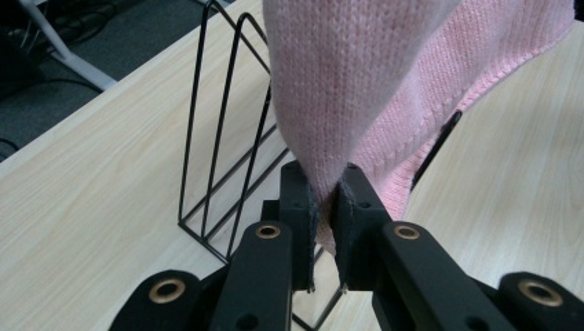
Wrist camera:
Taking depth into account, what's the distance between the surface at (77, 119) and the surface at (26, 297)? Answer in millimeters. Format: JSON
=> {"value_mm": 205}
Can you see whether the surface at (130, 119) or the surface at (142, 237) is farther from the camera? Format: JSON
=> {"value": "surface at (130, 119)"}
What's the distance to the surface at (26, 297) from the camera position? Answer in millimeters. Format: JSON
=> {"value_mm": 261}
Calculate the distance from the surface at (535, 243) to the surface at (395, 271). Answer in millimeters. Format: JSON
=> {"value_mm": 311}
Tell me the distance from the viewpoint to the surface at (535, 243). Answer in millimeters. Format: JSON
=> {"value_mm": 285}
How far is the surface at (130, 119) to the surface at (142, 237)? Answer in millimeters. Format: JSON
=> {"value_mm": 159}
Estimate depth: the surface at (395, 271). Answer in millimeters. Format: JSON
=> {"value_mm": 62}
